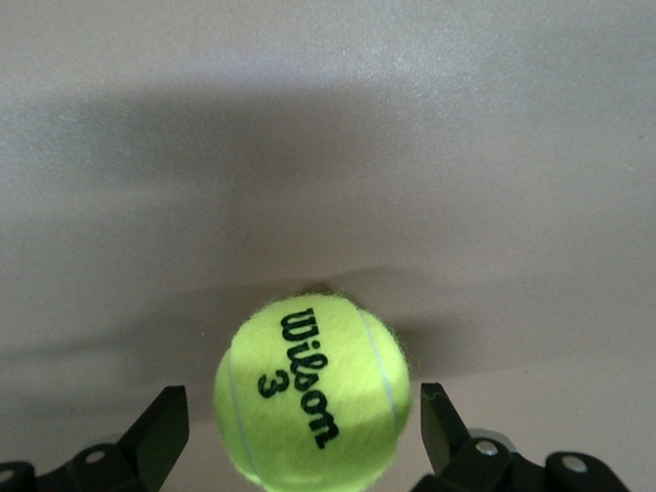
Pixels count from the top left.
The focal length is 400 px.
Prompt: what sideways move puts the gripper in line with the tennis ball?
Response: Right by 0.5 centimetres

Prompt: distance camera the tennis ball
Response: 11.3 centimetres

